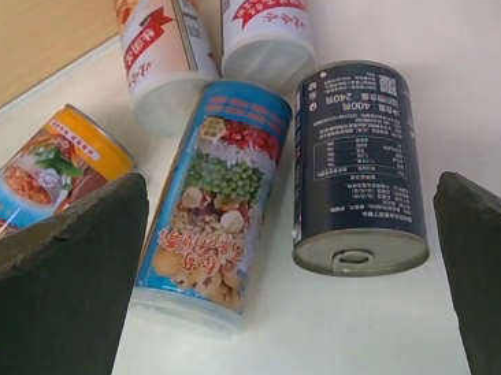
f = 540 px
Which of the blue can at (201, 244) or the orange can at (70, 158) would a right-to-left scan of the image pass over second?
the orange can
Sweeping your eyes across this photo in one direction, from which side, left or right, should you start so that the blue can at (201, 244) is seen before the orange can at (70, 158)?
right
